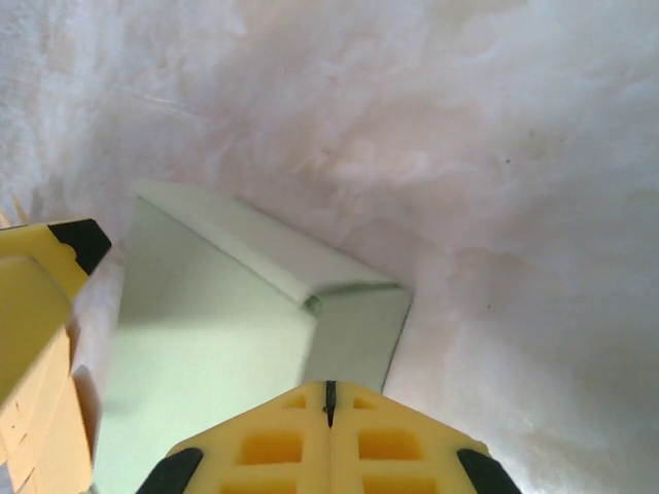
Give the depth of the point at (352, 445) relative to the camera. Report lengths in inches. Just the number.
2.5
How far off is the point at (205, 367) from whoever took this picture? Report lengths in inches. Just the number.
5.0
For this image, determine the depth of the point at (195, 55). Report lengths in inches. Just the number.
8.1
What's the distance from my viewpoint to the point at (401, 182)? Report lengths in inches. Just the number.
5.0
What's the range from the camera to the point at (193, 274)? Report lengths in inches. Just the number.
5.1
